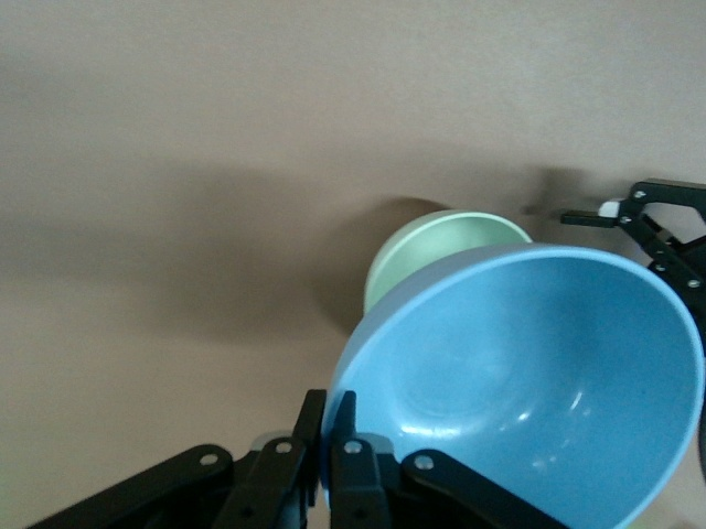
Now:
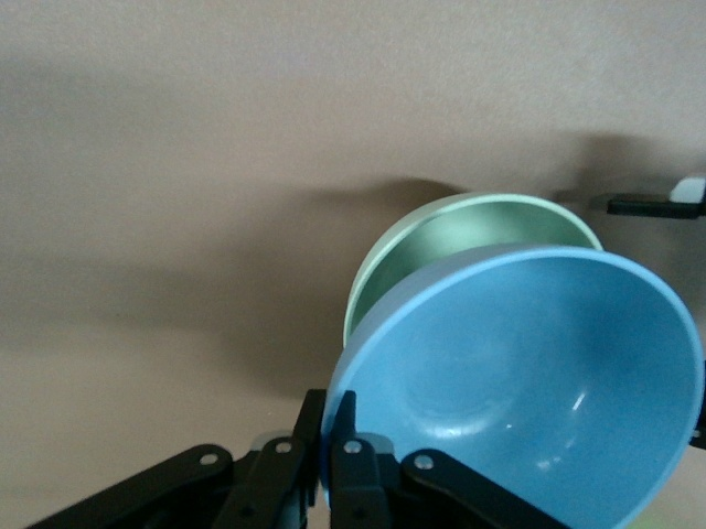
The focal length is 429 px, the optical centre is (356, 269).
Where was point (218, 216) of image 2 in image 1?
[267, 222]
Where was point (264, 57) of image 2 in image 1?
[308, 112]
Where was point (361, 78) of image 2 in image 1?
[374, 128]
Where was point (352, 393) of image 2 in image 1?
on the gripper
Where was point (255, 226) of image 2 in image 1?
[293, 230]
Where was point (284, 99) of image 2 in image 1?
[319, 141]
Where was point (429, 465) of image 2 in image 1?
on the gripper
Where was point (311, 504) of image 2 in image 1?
on the gripper
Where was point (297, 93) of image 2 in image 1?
[329, 136]
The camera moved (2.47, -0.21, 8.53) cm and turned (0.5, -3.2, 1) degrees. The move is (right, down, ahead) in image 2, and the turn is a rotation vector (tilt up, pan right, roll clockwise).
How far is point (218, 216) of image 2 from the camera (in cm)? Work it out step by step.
Same point in image 1: (267, 222)
Lens distortion: small
Corrected for the turn = (267, 222) rotated by (-0.5, 3.2, -1) degrees = (291, 228)
Parallax in x = 291 − 218 = 73 px
Pixels from centre = 291 − 356 = -65 px
Depth = (focal length × move right − pixels from centre × move ahead) / parallax = (429 × 2.47 − (-65) × 8.53) / 73 = (1059.63 − (-554.45)) / 73 = 1614.08 / 73 = 22.1 cm
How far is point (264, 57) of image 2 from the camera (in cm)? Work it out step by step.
Same point in image 1: (308, 112)
Lens distortion: small
Corrected for the turn = (308, 112) rotated by (-0.5, 3.2, -1) degrees = (330, 118)
Parallax in x = 330 − 264 = 66 px
Pixels from centre = 330 − 356 = -26 px
Depth = (focal length × move right − pixels from centre × move ahead) / parallax = (429 × 2.47 − (-26) × 8.53) / 66 = (1059.63 − (-221.78)) / 66 = 1281.41 / 66 = 19.4 cm
